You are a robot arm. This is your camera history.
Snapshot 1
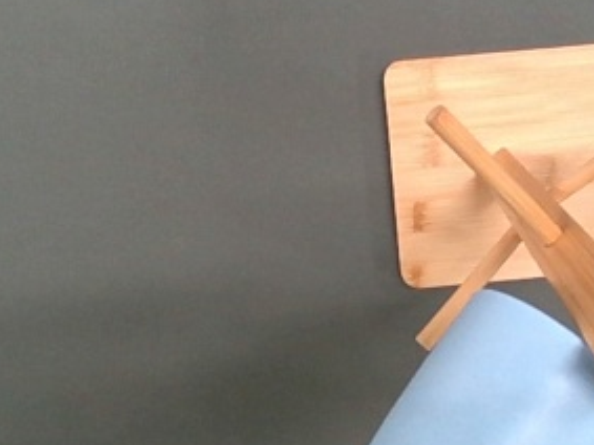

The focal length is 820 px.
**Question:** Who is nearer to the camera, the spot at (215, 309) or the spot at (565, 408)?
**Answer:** The spot at (565, 408).

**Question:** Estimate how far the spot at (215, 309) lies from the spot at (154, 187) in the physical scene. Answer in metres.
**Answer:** 0.099m.

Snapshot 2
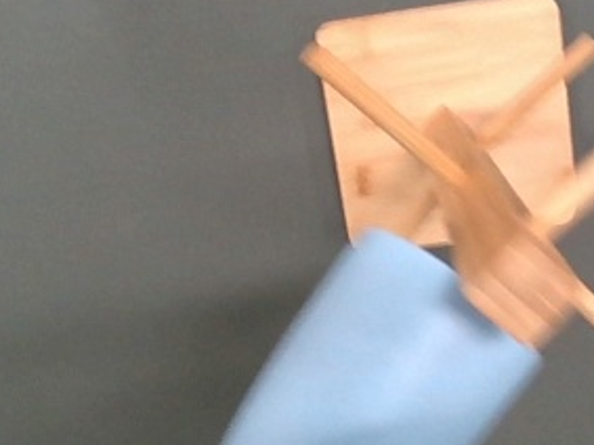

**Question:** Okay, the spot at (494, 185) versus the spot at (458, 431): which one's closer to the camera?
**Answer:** The spot at (458, 431).

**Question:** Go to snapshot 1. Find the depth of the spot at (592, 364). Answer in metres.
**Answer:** 0.257m.

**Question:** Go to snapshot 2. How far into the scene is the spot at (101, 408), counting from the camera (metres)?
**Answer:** 0.632m.

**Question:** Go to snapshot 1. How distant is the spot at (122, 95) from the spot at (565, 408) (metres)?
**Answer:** 0.407m.

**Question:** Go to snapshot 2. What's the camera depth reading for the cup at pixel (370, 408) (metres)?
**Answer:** 0.250m.

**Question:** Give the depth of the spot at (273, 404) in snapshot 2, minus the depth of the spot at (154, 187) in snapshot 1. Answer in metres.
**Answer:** -0.324m.

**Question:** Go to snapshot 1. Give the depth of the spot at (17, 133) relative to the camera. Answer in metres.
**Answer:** 0.588m.

